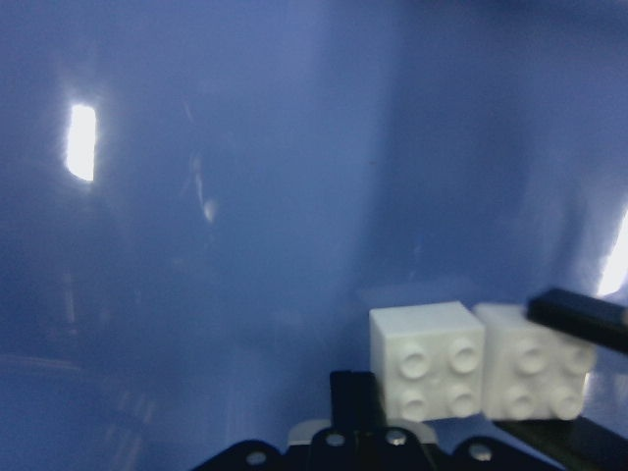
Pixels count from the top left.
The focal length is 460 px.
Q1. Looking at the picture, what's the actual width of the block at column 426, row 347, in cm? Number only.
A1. 3.7

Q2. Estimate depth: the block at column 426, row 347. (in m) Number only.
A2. 0.144

